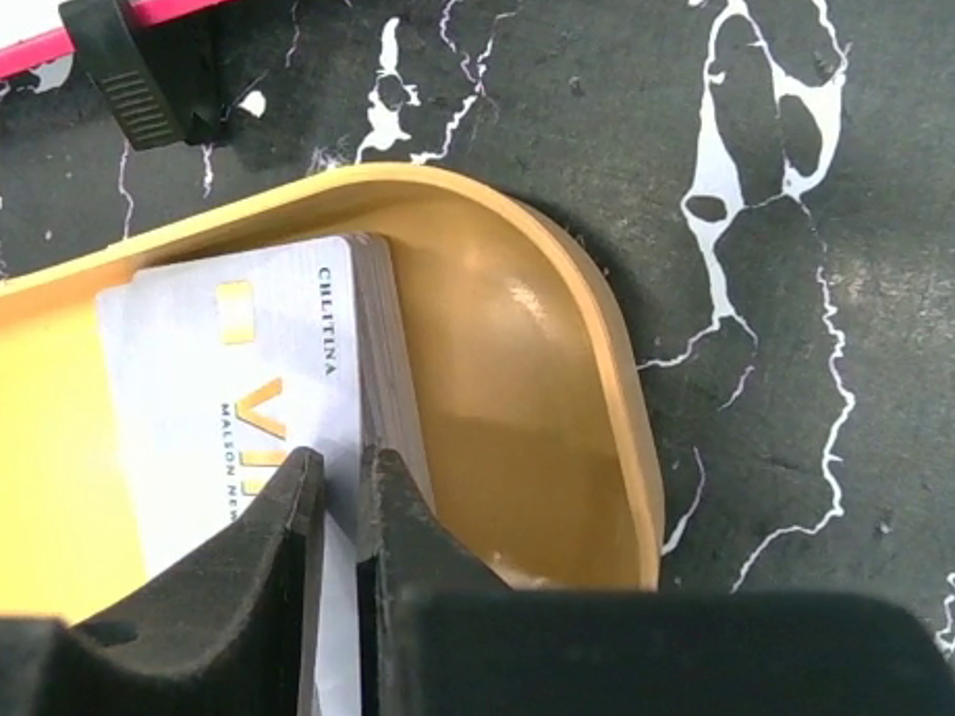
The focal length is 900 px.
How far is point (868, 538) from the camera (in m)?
0.16
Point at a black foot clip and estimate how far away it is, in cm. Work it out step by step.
Position in the image: (150, 65)
Endpoints: (133, 14), (150, 148)
Size in pixels = √((150 - 133)² + (148 - 14)²) = 135 px
Actual size ≈ 2.5 cm
Depth = focal length × actual size / size in pixels = 900 × 2.5 / 135 = 16.7 cm
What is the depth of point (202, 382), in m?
0.17
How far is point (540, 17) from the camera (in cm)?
17.3
